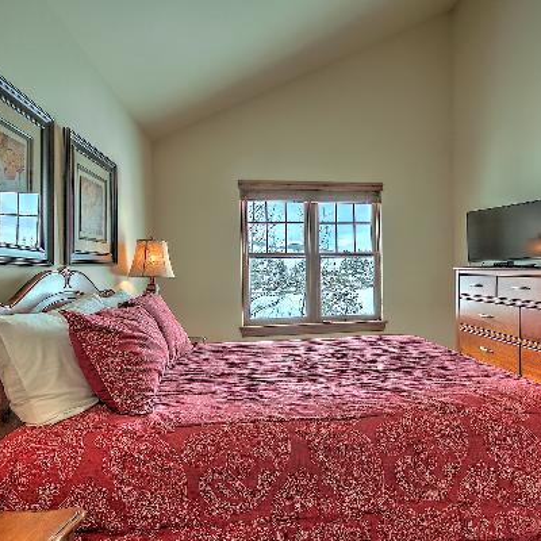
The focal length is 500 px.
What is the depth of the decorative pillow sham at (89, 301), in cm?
235.4
